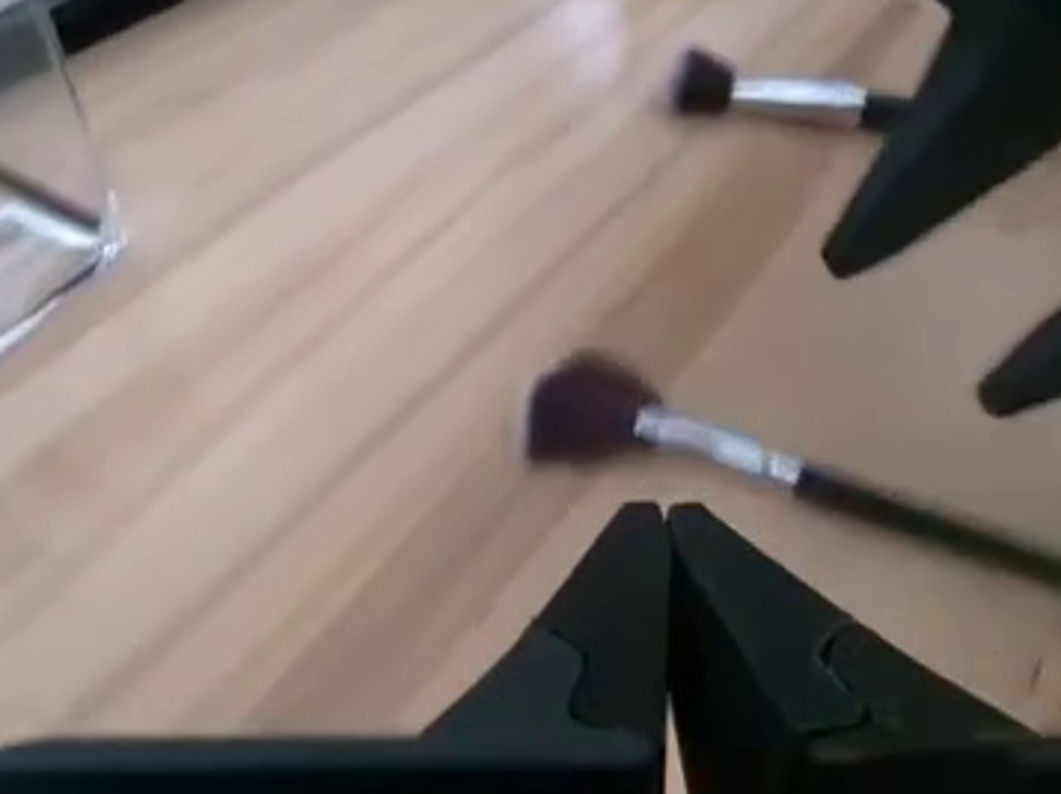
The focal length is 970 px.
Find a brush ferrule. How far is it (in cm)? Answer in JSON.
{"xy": [673, 432], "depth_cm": 23.7}
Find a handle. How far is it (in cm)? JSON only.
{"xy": [851, 498], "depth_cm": 22.3}
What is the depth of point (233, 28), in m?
0.383
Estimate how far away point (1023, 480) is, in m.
0.229
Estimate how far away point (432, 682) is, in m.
0.191
